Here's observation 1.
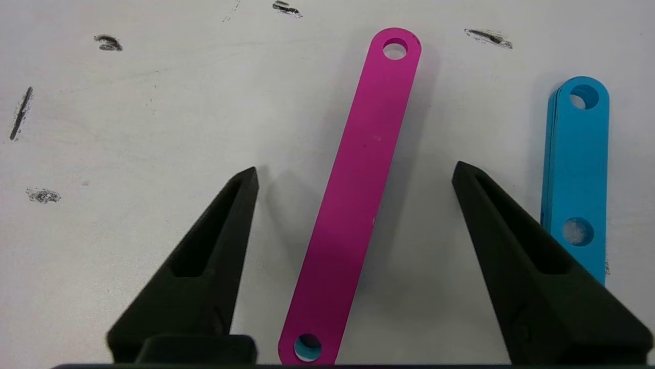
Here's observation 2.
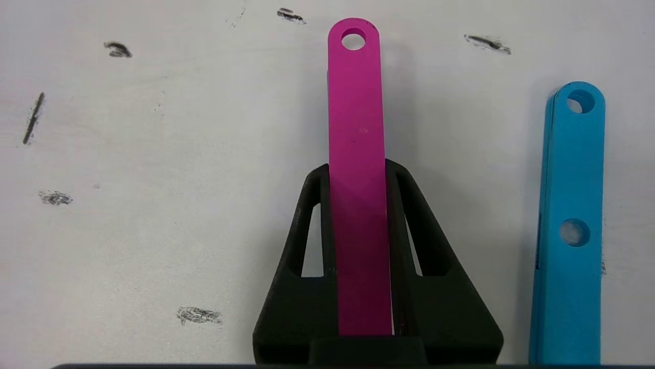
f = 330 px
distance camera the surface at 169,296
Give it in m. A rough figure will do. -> 0.13
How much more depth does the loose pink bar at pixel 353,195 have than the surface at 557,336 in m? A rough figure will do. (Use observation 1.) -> 0.05
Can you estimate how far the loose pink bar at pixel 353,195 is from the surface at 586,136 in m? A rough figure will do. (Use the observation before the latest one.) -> 0.09
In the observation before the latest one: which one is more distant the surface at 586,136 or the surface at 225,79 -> surface at 225,79
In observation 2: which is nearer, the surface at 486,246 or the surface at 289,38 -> surface at 486,246
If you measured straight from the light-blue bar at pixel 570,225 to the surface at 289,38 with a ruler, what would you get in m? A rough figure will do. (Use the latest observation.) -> 0.14
